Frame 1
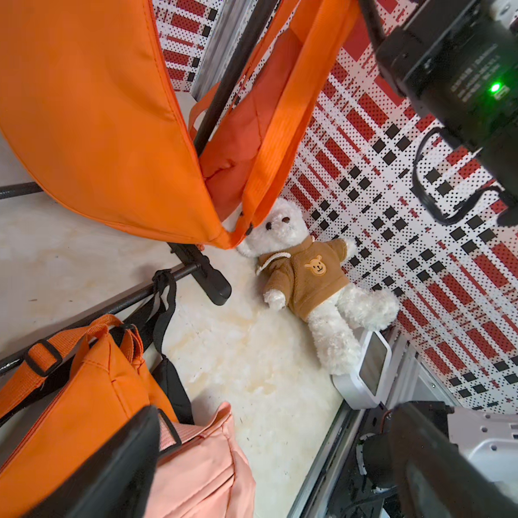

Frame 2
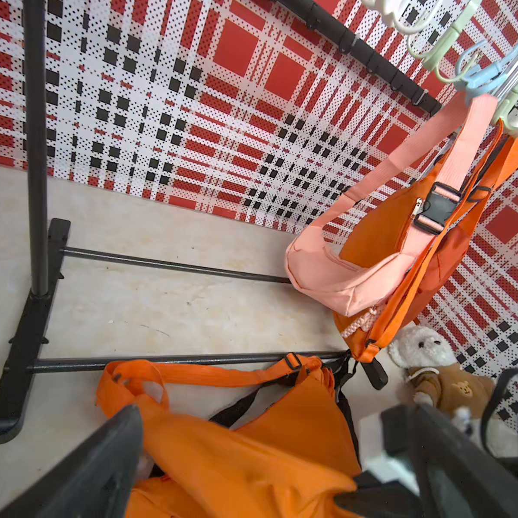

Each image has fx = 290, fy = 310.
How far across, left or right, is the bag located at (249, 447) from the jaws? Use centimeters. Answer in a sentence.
The lateral offset of the bag located at (249, 447) from the gripper fingertips is 2 cm to the left.

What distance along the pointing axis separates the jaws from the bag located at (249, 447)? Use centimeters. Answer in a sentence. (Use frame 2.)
The fingertips would draw even with the bag located at (249, 447) after a forward move of 10 cm.

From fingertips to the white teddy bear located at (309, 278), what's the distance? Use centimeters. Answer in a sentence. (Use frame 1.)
The separation between the fingertips and the white teddy bear located at (309, 278) measures 40 cm.

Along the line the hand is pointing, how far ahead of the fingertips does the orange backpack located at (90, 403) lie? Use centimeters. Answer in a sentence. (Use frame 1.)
Ignoring sideways offset, the orange backpack located at (90, 403) is ahead of the fingertips along the approach axis by 11 cm.

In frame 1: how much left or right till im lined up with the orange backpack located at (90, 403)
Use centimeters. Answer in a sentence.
The left/right displacement of the orange backpack located at (90, 403) relative to the tool tip is 17 cm to the left.

